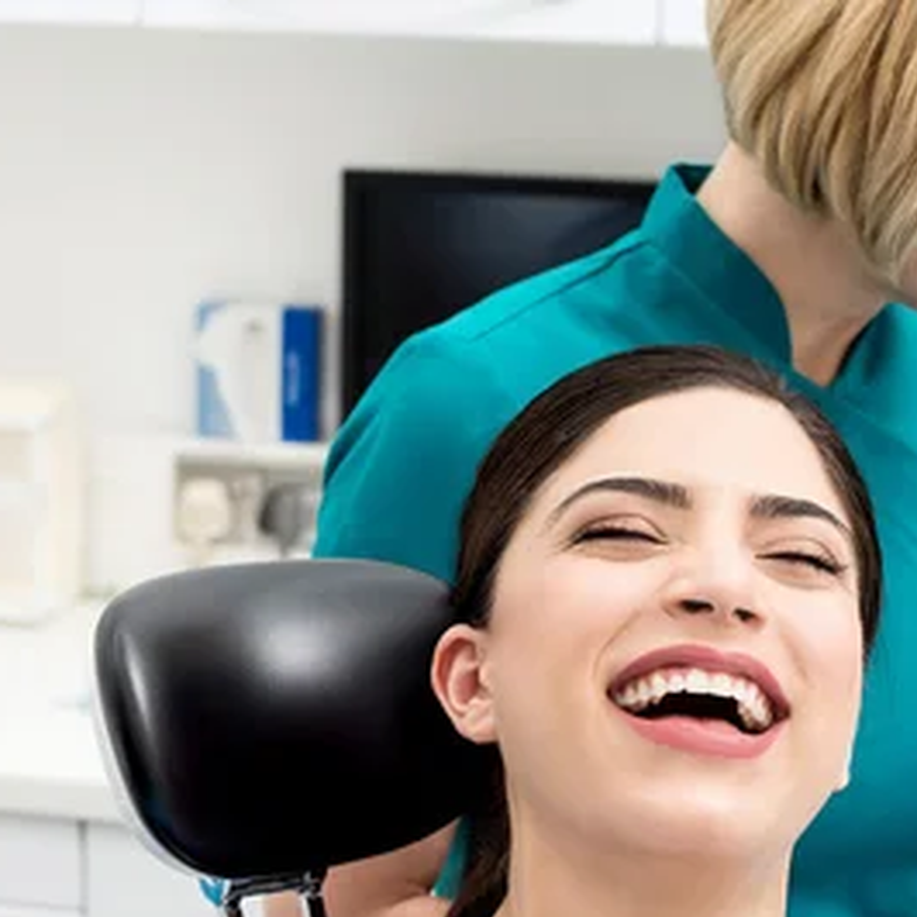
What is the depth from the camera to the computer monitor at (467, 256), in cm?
262.7
